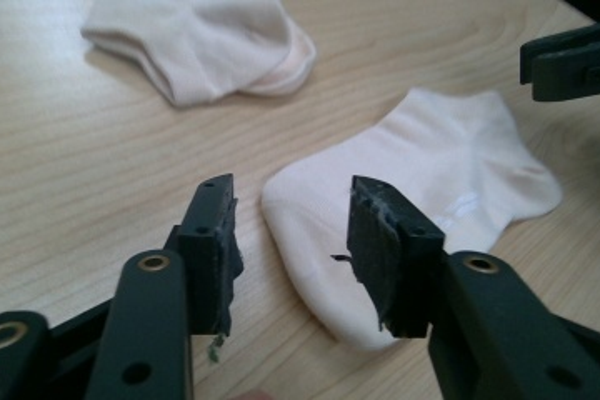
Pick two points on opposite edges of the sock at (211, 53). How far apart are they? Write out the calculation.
Physical span ≈ 10.0 cm
Opposite edges: (119, 53), (315, 53)
Span in the image = 315 - 119 = 196 px
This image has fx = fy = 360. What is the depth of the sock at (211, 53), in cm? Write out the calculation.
Depth = focal length · physical span / span in the image = 360 · 10.0 / 196 = 18.4 cm
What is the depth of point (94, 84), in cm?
16.0
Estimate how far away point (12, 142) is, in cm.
13.3
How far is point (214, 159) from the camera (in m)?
0.15
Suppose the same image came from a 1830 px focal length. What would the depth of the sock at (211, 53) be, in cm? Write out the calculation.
Depth = focal length · physical span / span in the image = 1830 · 10.0 / 196 = 93.4 cm
